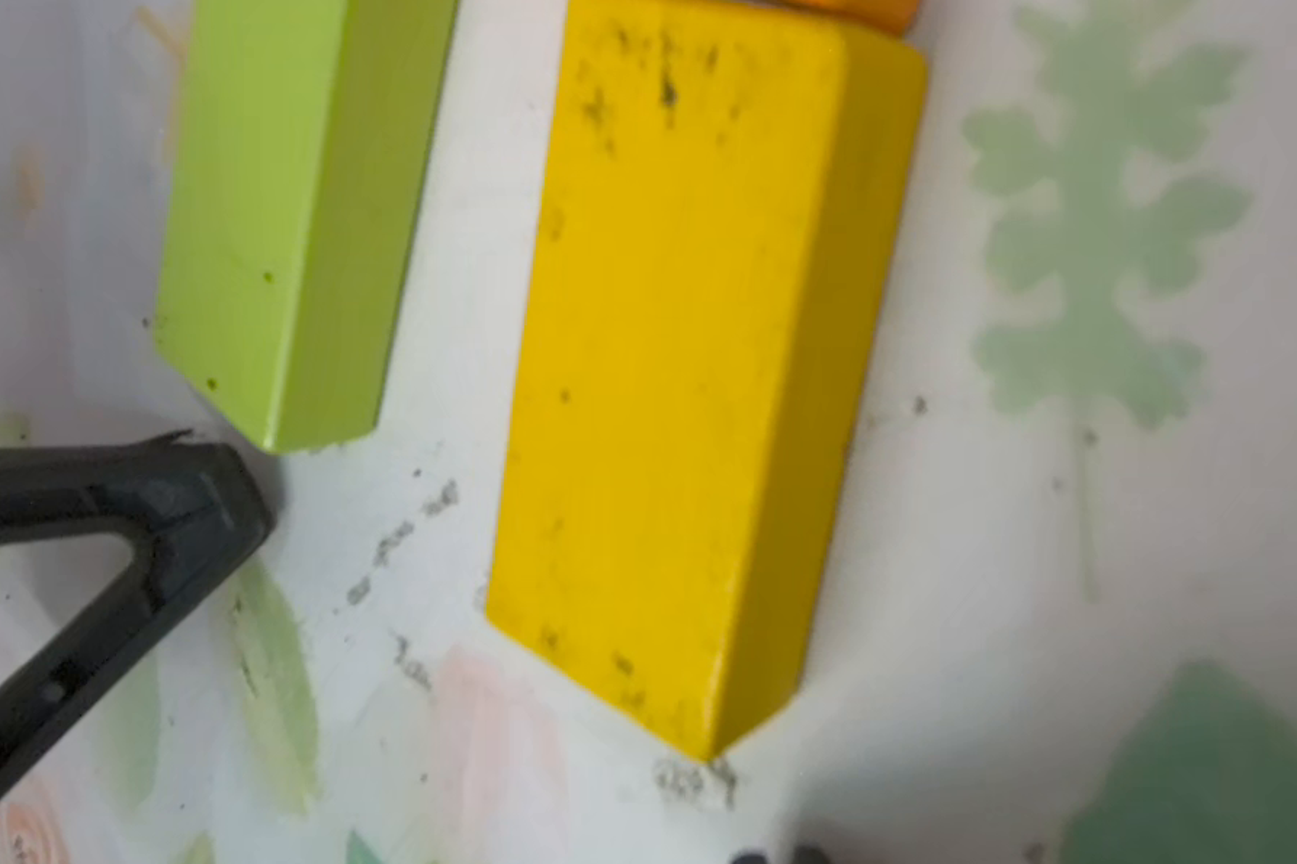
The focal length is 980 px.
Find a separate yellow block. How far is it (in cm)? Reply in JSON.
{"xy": [737, 118], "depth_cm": 7.7}
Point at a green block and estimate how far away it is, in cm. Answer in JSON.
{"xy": [321, 21], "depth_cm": 10.5}
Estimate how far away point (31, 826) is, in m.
0.21
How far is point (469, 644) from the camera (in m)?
0.12
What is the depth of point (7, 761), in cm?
13.2
